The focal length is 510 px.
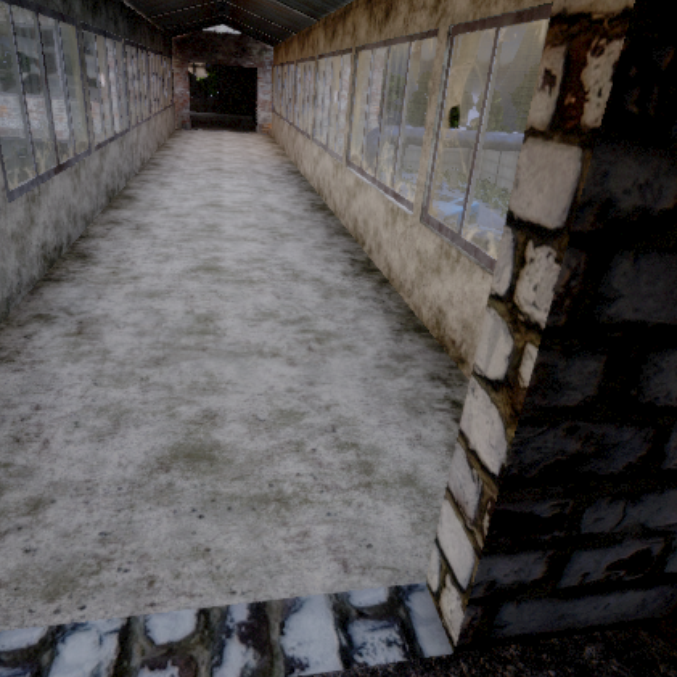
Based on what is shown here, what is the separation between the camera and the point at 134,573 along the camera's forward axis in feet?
6.92

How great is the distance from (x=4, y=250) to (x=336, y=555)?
140 inches

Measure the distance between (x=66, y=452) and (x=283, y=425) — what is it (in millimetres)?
1174

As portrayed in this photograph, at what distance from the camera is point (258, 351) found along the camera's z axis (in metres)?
3.88

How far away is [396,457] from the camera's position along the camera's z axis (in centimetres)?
291

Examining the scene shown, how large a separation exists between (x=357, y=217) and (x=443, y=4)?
2981mm

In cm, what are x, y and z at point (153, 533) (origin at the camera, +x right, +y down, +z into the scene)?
(-83, 86, 230)

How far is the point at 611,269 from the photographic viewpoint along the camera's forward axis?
1296mm

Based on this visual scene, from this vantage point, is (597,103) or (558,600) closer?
(597,103)

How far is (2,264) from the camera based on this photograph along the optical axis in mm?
3967

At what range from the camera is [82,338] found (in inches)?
151

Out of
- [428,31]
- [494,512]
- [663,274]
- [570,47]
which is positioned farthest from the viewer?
[428,31]

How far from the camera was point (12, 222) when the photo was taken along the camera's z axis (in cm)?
415

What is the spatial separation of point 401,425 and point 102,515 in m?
1.71

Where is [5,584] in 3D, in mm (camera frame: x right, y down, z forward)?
(-1303, 960, 2012)

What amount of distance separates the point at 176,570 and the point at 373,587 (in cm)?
82

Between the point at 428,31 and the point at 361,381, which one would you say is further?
the point at 428,31

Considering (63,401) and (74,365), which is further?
(74,365)

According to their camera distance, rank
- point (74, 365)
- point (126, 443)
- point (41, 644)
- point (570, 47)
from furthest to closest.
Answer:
point (74, 365)
point (126, 443)
point (41, 644)
point (570, 47)

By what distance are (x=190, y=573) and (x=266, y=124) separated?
19.1 m

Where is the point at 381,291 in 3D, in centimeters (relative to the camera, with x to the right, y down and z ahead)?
(44, -48, 523)

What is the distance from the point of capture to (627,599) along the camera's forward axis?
1986 mm

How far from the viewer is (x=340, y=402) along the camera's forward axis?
335 cm
